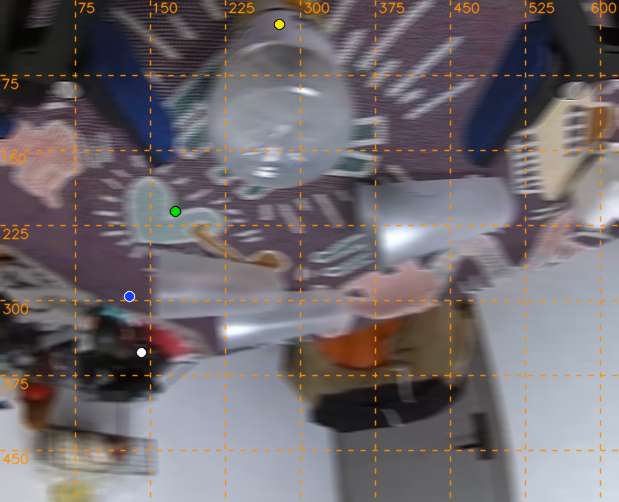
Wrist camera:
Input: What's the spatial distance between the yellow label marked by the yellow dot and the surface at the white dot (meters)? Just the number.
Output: 0.603
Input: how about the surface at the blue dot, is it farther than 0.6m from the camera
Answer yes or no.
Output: No.
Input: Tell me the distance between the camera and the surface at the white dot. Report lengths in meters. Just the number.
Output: 0.574
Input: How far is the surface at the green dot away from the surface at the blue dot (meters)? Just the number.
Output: 0.211
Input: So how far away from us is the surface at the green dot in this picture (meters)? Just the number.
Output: 0.344
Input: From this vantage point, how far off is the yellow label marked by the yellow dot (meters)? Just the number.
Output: 0.134
